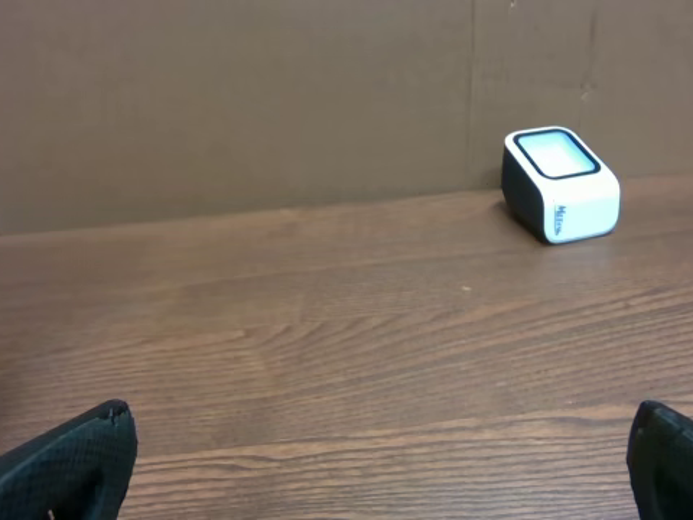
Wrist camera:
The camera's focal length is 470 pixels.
> Tell me the distance between the camera and the spot at x=690, y=347. Report lengths in inches.
approx. 13.1 inches
> So how far away from us is the spot at x=130, y=214 in this picture? Report lengths in inches.
approx. 26.6 inches
> How far away from the viewer does the spot at x=292, y=356 sit? Report lengths in inches.
approx. 14.7 inches
> quick check: the spot at x=598, y=412 or the spot at x=88, y=275 closer to cam?
the spot at x=598, y=412
> Estimate the camera's range to the brown cardboard wall @ x=199, y=101. Report lengths in inches.
approx. 23.3 inches
> From the camera's point of view, which is nearer: the spot at x=380, y=308 or the spot at x=560, y=135?
the spot at x=380, y=308
